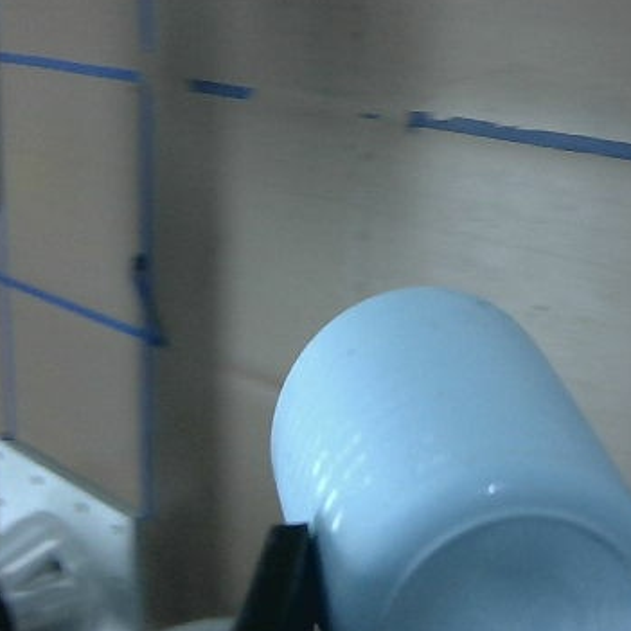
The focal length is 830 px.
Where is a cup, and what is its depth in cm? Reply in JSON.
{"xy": [488, 545], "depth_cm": 12.6}
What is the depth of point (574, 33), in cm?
50.3
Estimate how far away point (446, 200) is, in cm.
57.1
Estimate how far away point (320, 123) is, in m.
0.622
